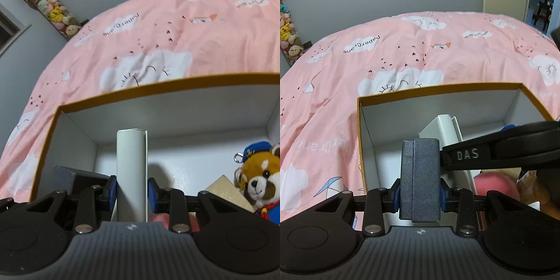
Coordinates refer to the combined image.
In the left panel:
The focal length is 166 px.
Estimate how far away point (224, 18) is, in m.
0.316
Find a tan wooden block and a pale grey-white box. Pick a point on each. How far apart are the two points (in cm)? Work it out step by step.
Tan wooden block: pixel (228, 194), depth: about 14.7 cm
Pale grey-white box: pixel (131, 170), depth: about 13.2 cm
Difference in the image plane: about 10.7 cm
Depth difference = 14.7 - 13.2 = 1.5 cm
Distance = sqrt(difference in the image plane^2 + depth difference^2) = sqrt(10.7^2 + 1.5^2) = 10.8 cm
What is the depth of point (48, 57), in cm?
150.7
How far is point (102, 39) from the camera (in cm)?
54.0
